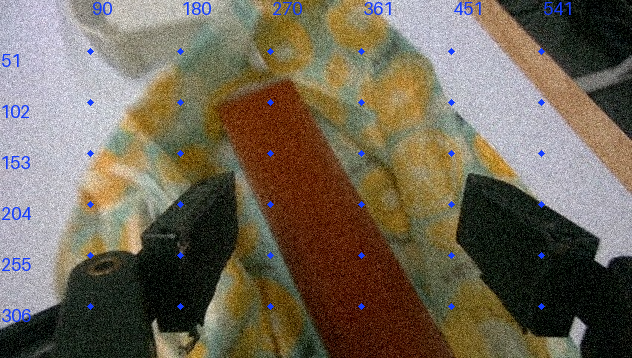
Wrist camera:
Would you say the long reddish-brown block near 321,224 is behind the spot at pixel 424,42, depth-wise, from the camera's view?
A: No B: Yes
A
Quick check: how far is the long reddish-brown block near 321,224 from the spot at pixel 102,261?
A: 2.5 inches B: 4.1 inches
B
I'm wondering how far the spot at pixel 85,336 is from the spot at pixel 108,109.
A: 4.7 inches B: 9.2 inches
B
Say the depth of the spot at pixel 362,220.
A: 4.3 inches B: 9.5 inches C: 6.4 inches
C
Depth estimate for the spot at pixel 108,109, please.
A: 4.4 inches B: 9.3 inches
B
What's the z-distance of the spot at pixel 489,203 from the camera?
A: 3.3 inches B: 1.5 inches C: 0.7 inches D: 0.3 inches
A
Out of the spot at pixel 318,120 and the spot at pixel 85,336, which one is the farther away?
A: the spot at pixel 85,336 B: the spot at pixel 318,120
B
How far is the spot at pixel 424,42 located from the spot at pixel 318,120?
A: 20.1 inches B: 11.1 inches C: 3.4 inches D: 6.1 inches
D
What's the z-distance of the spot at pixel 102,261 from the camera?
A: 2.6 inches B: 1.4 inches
A
